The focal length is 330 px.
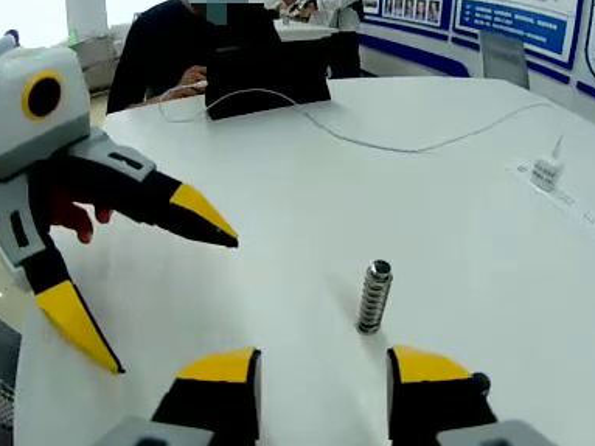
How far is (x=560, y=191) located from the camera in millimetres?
331

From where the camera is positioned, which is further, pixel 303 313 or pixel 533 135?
pixel 533 135

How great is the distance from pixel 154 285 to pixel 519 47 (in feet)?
7.269

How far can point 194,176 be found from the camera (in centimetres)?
36.5

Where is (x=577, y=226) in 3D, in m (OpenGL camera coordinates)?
(0.318, -0.011, -0.275)

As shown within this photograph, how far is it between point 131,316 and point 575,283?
369mm

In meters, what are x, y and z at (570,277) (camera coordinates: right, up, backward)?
(0.247, -0.056, -0.220)

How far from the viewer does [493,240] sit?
0.267m

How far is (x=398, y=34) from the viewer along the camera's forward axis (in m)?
2.943

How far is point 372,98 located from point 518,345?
1.726 feet

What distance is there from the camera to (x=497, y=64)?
1418mm

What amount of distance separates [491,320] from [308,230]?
169 millimetres

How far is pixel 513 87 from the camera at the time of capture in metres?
0.801

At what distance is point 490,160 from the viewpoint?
39.3 cm

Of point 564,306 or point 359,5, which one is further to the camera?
point 359,5

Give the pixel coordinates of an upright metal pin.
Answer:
(376,272)

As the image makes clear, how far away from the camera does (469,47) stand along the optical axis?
211.8 cm

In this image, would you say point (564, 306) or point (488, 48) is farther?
point (488, 48)
